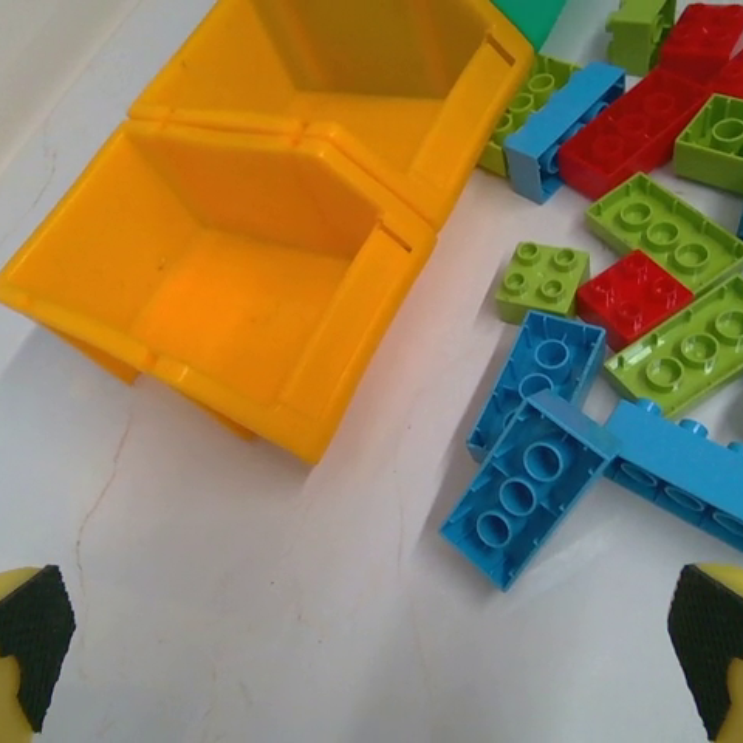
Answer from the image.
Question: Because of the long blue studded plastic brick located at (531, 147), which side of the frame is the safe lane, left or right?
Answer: left

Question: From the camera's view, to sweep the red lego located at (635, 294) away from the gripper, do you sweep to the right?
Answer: yes

